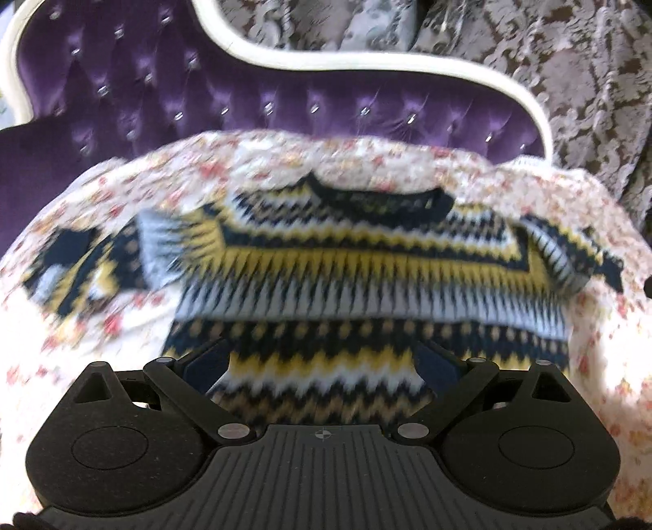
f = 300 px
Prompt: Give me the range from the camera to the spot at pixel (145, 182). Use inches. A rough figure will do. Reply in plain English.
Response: The distance between the lens and the spot at pixel (145, 182) is 15 inches.

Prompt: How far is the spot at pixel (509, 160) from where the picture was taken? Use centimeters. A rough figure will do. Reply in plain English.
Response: The camera sees the spot at pixel (509, 160) at a depth of 54 centimeters.

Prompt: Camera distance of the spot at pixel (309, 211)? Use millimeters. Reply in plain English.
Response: The spot at pixel (309, 211) appears at a camera distance of 332 millimeters.

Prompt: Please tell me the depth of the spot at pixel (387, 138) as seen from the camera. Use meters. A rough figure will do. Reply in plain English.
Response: In camera coordinates, the spot at pixel (387, 138) has a depth of 0.54 meters.

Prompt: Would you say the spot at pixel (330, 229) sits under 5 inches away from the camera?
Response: no

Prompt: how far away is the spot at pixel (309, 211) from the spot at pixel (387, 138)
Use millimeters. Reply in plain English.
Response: The distance from the spot at pixel (387, 138) to the spot at pixel (309, 211) is 318 millimeters.

